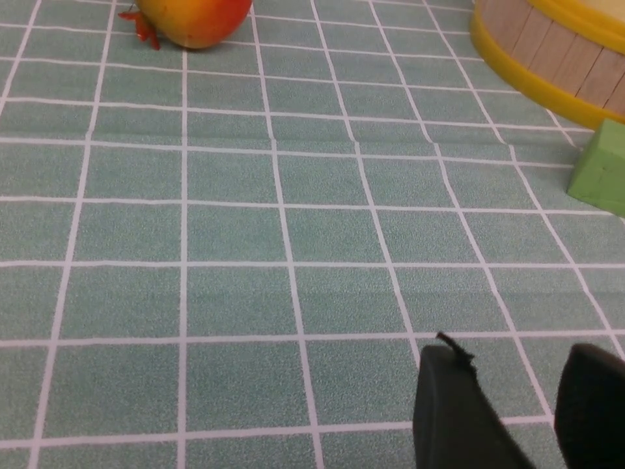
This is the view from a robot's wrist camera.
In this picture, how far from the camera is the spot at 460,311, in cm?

approx. 26.4 centimetres

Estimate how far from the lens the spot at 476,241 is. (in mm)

approx. 297 millimetres

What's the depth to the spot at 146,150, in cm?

approx. 29.8 centimetres

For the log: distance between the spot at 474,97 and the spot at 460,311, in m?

approx. 0.181 metres

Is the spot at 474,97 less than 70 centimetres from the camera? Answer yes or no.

yes

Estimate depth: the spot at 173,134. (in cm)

approx. 31.1 centimetres

